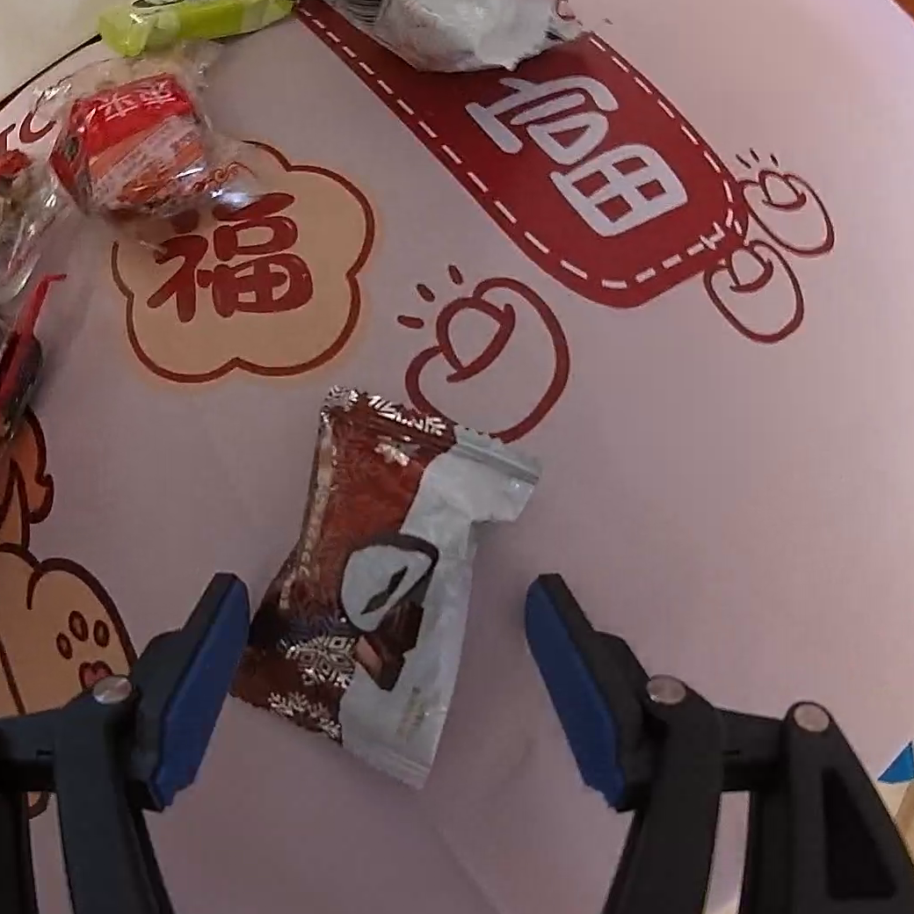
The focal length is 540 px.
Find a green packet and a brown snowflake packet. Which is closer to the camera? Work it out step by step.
Green packet: at (210, 10), depth ≈ 14.4 cm
Brown snowflake packet: at (351, 652), depth ≈ 10.8 cm
Depths: 10.8 < 14.4
Closer to the camera: brown snowflake packet
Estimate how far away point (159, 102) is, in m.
0.124
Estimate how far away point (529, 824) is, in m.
0.110
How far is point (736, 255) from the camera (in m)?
0.134
